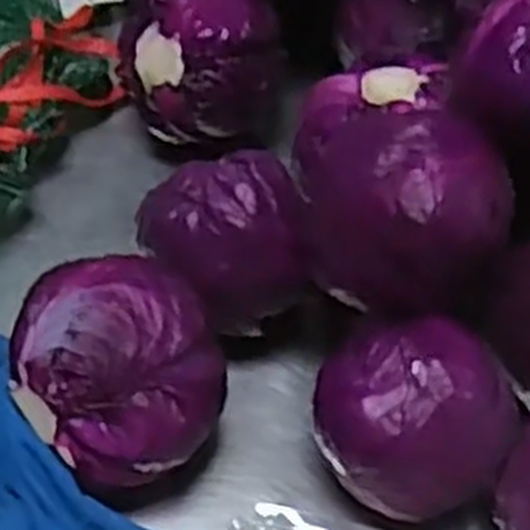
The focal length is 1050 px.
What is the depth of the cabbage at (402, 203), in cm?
54.7
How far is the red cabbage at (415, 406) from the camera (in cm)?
56.4
